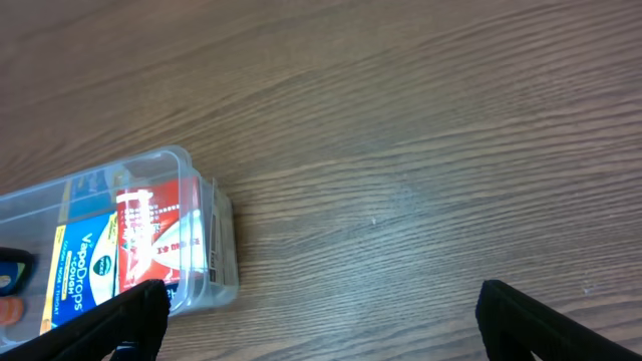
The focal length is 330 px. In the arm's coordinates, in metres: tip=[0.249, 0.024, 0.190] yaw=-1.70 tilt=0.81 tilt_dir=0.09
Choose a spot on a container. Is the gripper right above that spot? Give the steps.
Container: pixel (123, 224)
Going straight down, the gripper lands at: (371, 300)
Gap right in the picture ≈ -0.200 m
Gap up in the picture ≈ 0.060 m
Picture right, in the arm's axes = (cos(yaw), sin(yaw)) = (cos(-1.70), sin(-1.70)) = (-0.129, -0.992)
Picture up, in the arm's axes = (-sin(yaw), cos(yaw)) = (0.992, -0.129)
Move = gap right × picture right + gap up × picture up = -0.200 × (-0.129, -0.992) + 0.060 × (0.992, -0.129) = (0.085, 0.191) m
Target = tip + move = (0.249, 0.024) + (0.085, 0.191) = (0.334, 0.215) m
Length of the move = √(0.085² + 0.191²) = 0.209 m
Lined up (within 0.02 m)? 0.209 ≥ 0.02, so no
